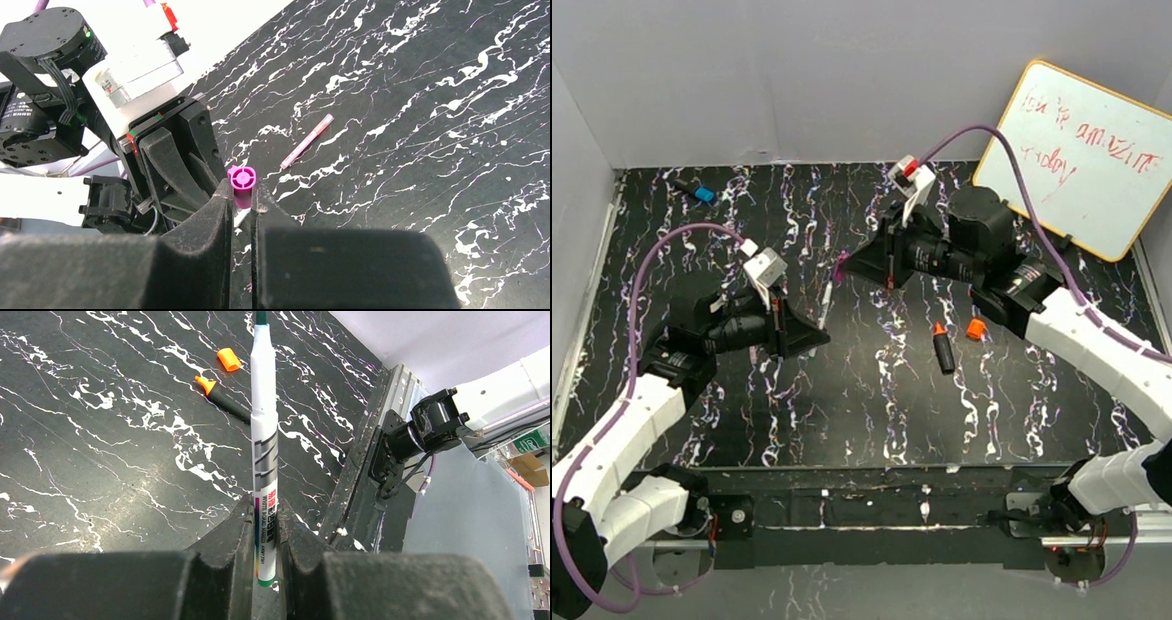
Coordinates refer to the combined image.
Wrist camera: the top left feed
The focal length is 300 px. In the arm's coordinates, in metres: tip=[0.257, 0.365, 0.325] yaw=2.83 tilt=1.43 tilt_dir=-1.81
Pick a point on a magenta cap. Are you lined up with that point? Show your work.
Magenta cap: at (242, 179)
Spot straight below the gripper: (351, 270)
Error right in the picture ≈ 0.005 m (measured parallel to the ground, though from here the point appears left of the landing spot)
Error up in the picture ≈ -0.004 m
Picture right, in the arm's axes = (cos(yaw), sin(yaw)) = (cos(2.83), sin(2.83)) = (-0.952, 0.307)
Picture up, in the arm's axes = (-sin(yaw), cos(yaw)) = (-0.307, -0.952)
Move = error right × picture right + error up × picture up = 0.005 × (-0.952, 0.307) + (-0.004) × (-0.307, -0.952) = (-0.004, 0.005) m
Target = tip + move = (0.257, 0.365) + (-0.004, 0.005) = (0.253, 0.370) m
Distance to move = √((-0.004)² + 0.005²) = 0.006 m
Lined up (within 0.02 m)? 0.006 < 0.02, so yes
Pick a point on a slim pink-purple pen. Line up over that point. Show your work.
Slim pink-purple pen: at (306, 143)
Spot straight below the gripper: (351, 270)
Error right in the picture ≈ -0.037 m
Error up in the picture ≈ 0.200 m
Picture right, in the arm's axes = (cos(yaw), sin(yaw)) = (cos(2.83), sin(2.83)) = (-0.952, 0.307)
Picture up, in the arm's axes = (-sin(yaw), cos(yaw)) = (-0.307, -0.952)
Move = error right × picture right + error up × picture up = -0.037 × (-0.952, 0.307) + 0.200 × (-0.307, -0.952) = (-0.026, -0.202) m
Target = tip + move = (0.257, 0.365) + (-0.026, -0.202) = (0.231, 0.163) m
Distance to move = √((-0.026)² + (-0.202)²) = 0.204 m
Already lined up (within 0.02 m)? 0.204 ≥ 0.02, so no
